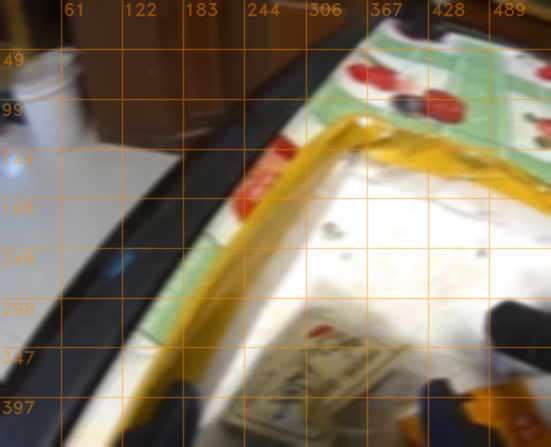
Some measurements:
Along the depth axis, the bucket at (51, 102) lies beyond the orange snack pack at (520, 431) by 135.0cm.
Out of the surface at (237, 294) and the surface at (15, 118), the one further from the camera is the surface at (15, 118).
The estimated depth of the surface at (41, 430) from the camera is 13.5cm.
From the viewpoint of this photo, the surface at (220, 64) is 138.3cm away.
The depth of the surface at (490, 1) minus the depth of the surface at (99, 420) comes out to 78.8cm.
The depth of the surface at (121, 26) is 124.3cm.
